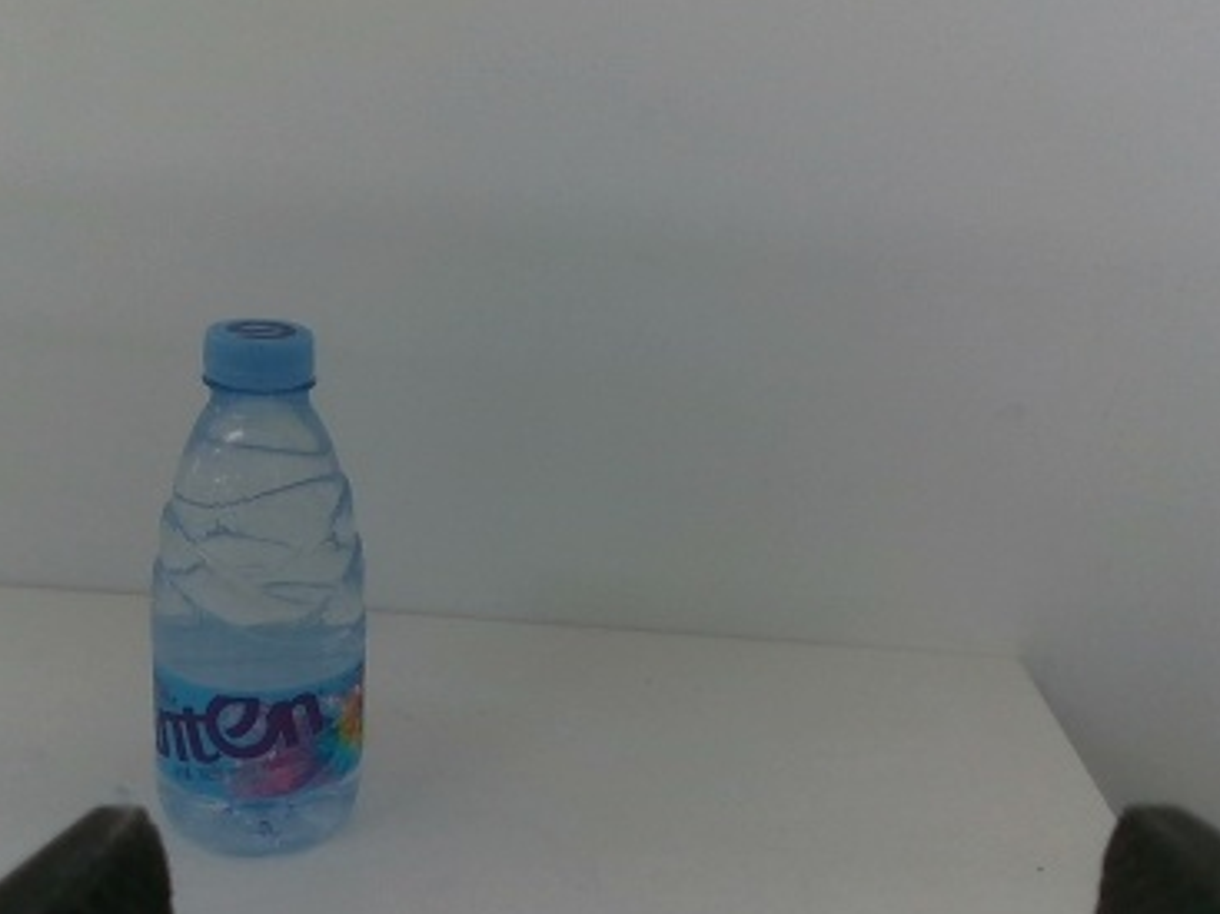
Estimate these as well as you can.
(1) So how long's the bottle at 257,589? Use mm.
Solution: 164mm
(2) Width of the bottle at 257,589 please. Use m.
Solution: 0.061m
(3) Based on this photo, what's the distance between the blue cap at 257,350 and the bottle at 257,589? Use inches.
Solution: 2.8in
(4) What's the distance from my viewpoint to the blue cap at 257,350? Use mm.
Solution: 431mm
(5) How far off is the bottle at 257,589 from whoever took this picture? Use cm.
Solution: 44.3cm
